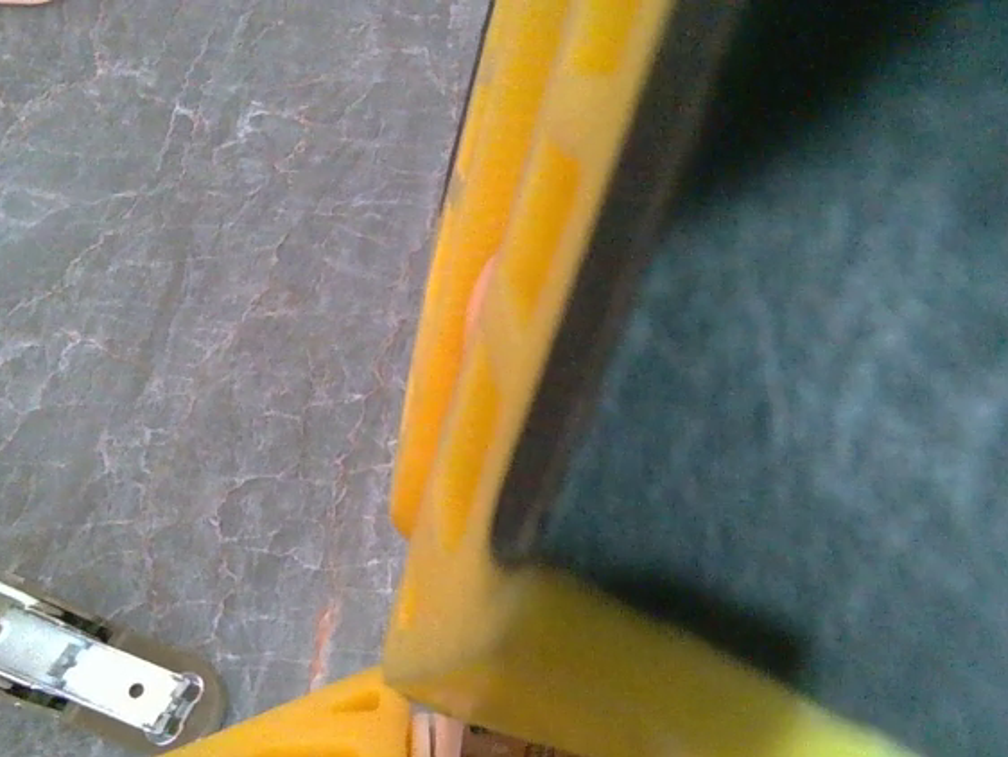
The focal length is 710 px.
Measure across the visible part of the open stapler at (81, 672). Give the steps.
Actual span ~ 3.1 cm
Endpoints: (64, 718), (103, 619)
Apparent span = sqrt((103 - 64)**2 + (718 - 619)**2) = 106 px
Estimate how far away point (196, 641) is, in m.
0.211
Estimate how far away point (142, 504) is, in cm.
22.8
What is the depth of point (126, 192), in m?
0.288
